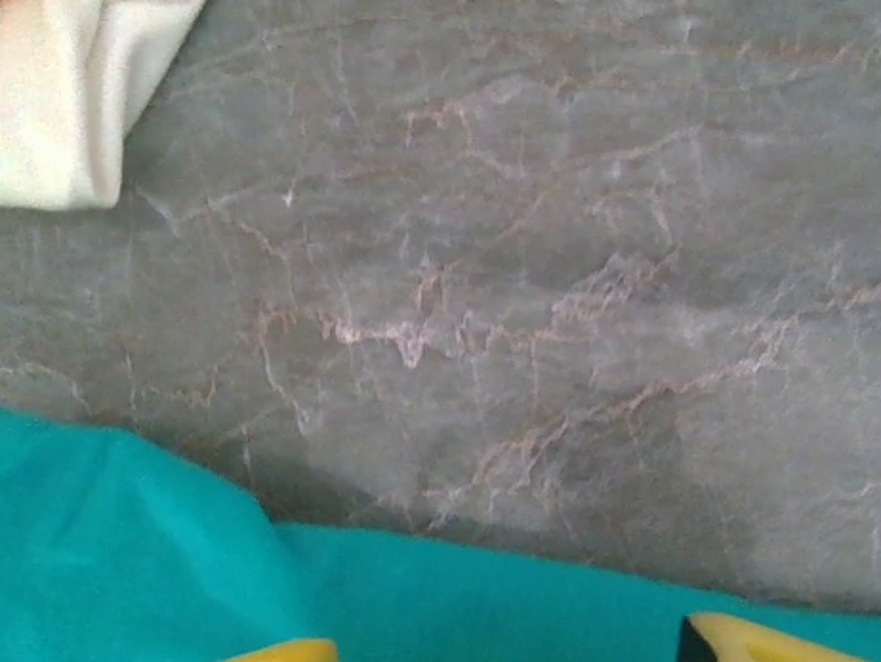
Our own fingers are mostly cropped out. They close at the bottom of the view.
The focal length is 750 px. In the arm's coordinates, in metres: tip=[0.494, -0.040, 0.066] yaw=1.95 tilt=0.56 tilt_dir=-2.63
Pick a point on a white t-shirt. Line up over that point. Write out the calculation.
White t-shirt: at (29, 90)
Going straight down, the gripper lands at: (524, 606)
Gap right in the image: about -0.095 m
Gap up in the image: about 0.098 m
Image right, in the arm's axes = (cos(yaw), sin(yaw)) = (cos(1.95), sin(1.95)) = (-0.370, 0.929)
Image up, in the arm's axes = (-sin(yaw), cos(yaw)) = (-0.929, -0.370)
Move = gap right * image right + gap up * image up = -0.095 * (-0.370, 0.929) + 0.098 * (-0.929, -0.370) = (-0.056, -0.125) m
Target = tip + move = (0.494, -0.040) + (-0.056, -0.125) = (0.438, -0.165) m
Length of the move = sqrt((-0.056)^2 + (-0.125)^2) = 0.137 m
Lined up before moving (within 0.02 m)? 0.137 >= 0.02, so no
